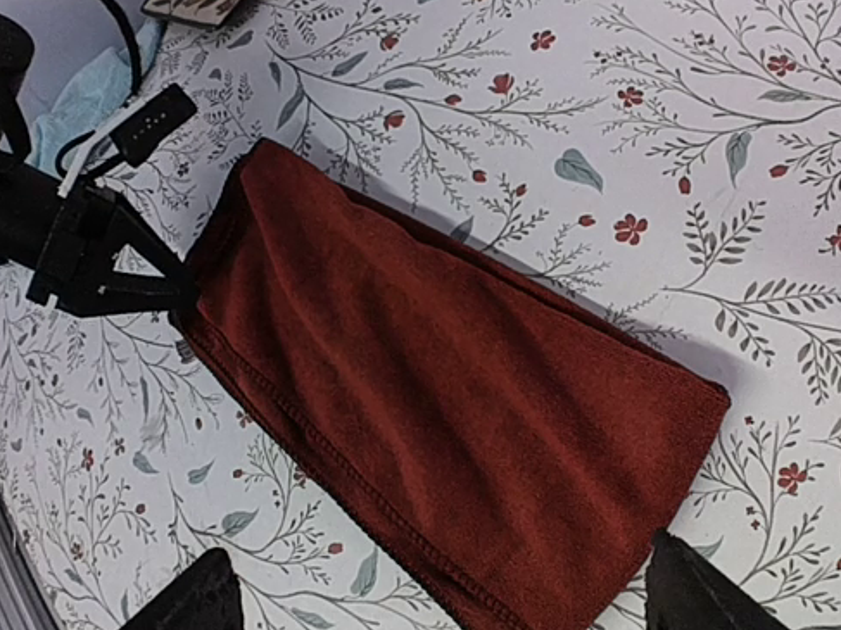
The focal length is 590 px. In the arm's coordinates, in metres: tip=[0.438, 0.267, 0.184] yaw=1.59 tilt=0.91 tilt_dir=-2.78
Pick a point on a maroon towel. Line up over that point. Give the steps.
Maroon towel: pixel (508, 441)
Where the gripper would land: (595, 530)
Gap right in the picture ≈ -0.037 m
Gap up in the picture ≈ 0.044 m
Picture right, in the arm's axes = (cos(yaw), sin(yaw)) = (cos(1.59), sin(1.59)) = (-0.019, 1.000)
Picture up, in the arm's axes = (-sin(yaw), cos(yaw)) = (-1.000, -0.019)
Move = gap right × picture right + gap up × picture up = -0.037 × (-0.019, 1.000) + 0.044 × (-1.000, -0.019) = (-0.043, -0.038) m
Goal = tip + move = (0.438, 0.267) + (-0.043, -0.038) = (0.395, 0.229) m
Distance to move = √((-0.043)² + (-0.038)²) = 0.057 m
Lined up before the move (within 0.02 m)? 0.057 ≥ 0.02, so no
